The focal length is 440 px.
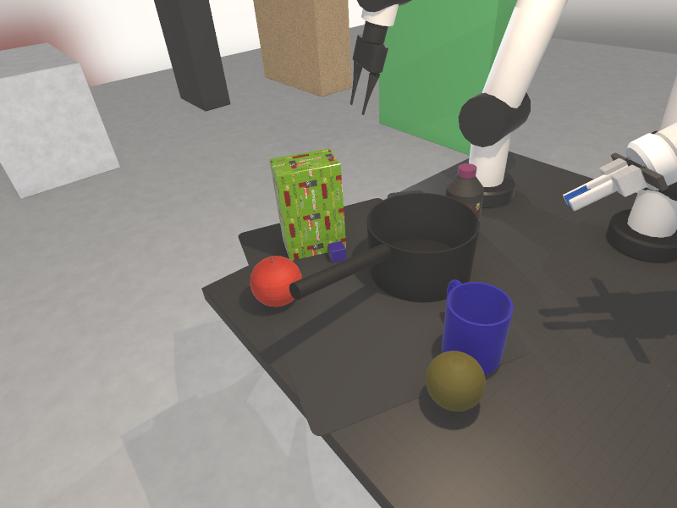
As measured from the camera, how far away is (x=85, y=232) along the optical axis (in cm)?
209.8

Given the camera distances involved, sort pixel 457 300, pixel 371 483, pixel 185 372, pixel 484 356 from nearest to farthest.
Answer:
pixel 371 483 → pixel 484 356 → pixel 457 300 → pixel 185 372

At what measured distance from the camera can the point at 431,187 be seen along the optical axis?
37.42 inches

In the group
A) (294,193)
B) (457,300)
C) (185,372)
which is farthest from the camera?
(185,372)

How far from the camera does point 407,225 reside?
77.7 centimetres

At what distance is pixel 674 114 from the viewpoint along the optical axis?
1.973 feet

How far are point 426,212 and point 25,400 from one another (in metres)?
1.35

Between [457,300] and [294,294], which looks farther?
[457,300]

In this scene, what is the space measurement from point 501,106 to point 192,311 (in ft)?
4.16

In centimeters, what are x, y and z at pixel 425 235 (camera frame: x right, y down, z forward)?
(15.5, -3.2, 78.7)

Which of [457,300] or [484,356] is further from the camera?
[457,300]

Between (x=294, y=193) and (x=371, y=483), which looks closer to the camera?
(x=371, y=483)

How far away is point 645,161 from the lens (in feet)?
1.48

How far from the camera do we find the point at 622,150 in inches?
95.45

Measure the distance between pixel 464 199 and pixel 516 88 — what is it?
0.21 m

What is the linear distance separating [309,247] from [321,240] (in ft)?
0.08

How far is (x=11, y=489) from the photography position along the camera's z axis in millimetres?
1121

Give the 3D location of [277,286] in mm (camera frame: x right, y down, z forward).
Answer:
(-87, 47, 636)

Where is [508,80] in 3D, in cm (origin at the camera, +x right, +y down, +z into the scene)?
(28.2, -28.9, 73.5)

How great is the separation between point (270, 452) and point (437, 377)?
82.0 centimetres

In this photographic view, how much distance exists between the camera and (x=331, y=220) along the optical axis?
74.8 centimetres

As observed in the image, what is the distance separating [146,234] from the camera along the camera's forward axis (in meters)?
2.05

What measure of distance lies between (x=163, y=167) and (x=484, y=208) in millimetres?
2252
